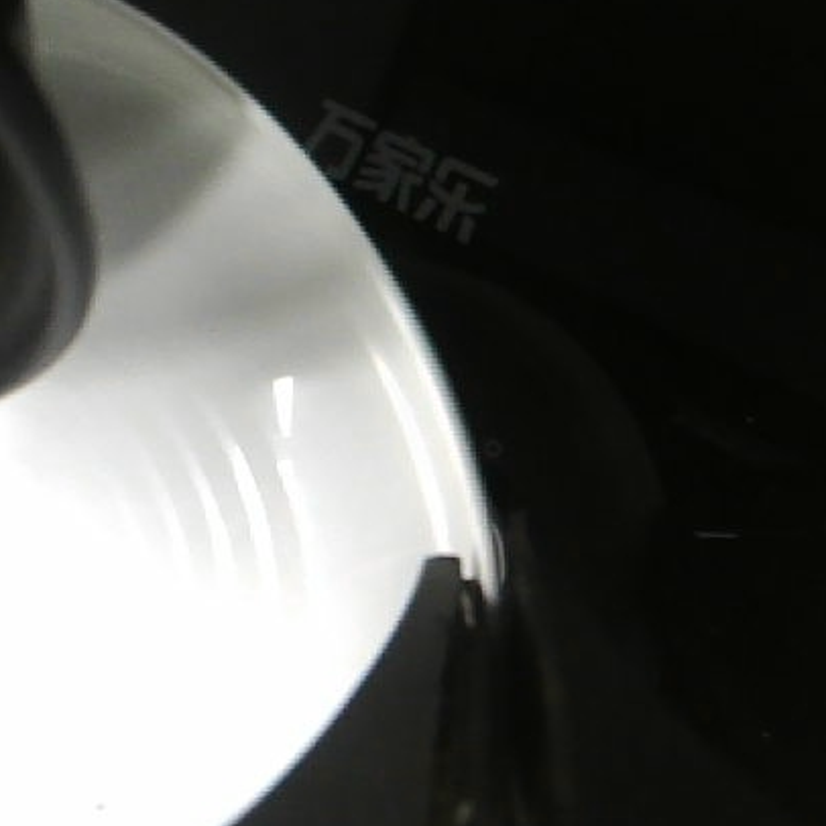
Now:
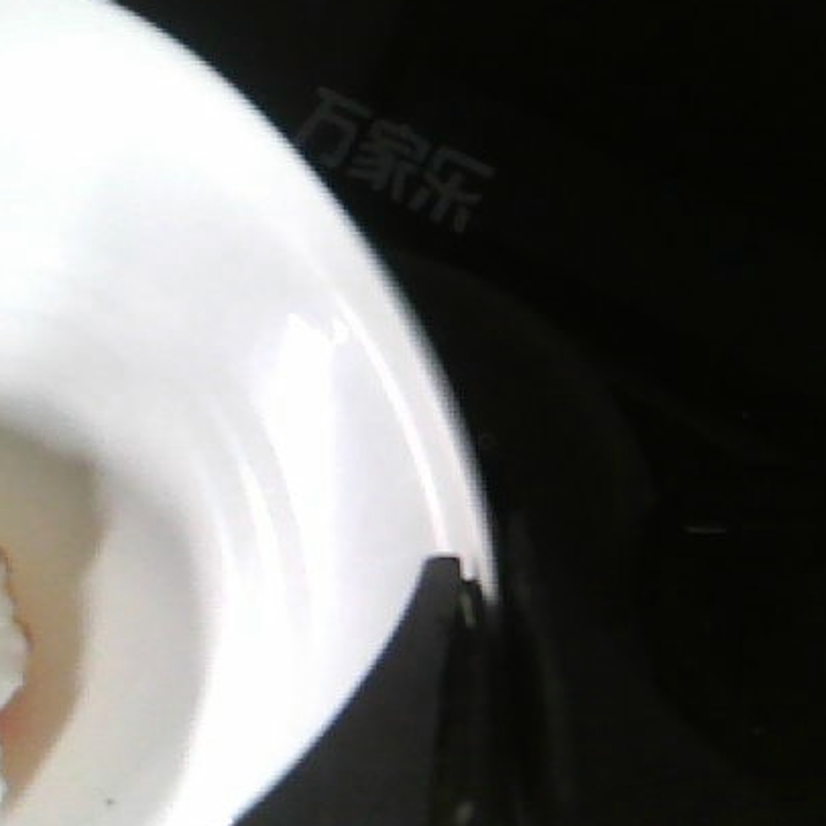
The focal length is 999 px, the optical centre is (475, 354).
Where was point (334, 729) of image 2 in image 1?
on the gripper
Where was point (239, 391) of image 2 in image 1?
[247, 404]
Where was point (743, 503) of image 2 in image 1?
[749, 509]
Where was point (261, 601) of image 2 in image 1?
[271, 612]
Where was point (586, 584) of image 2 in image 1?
[593, 591]
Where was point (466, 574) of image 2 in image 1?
on the gripper
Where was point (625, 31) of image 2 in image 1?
[627, 40]
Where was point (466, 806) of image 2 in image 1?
on the gripper
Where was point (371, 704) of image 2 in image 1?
on the gripper
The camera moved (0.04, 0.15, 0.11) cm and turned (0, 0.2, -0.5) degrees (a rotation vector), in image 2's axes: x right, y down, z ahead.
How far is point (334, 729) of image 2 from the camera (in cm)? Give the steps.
Same point in image 1: it moves with the camera, so can't triangulate
Depth by eye ≈ 7.8 cm
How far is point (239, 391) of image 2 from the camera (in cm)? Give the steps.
Same point in image 1: (247, 404)
Lens distortion: small
Without the rotation = (247, 404) rotated by (0, -0.2, 0.5) degrees = (243, 402)
Shift in y = 402 - 391 = 11 px
Pixels from centre = 402 - 354 = 48 px
Depth = (focal length * move down - pixels from centre * move ahead) / shift = (999 * 0.15 - 48 * 0.11) / 11 = (149.85 - 5.28) / 11 = 144.57 / 11 = 13.1 cm
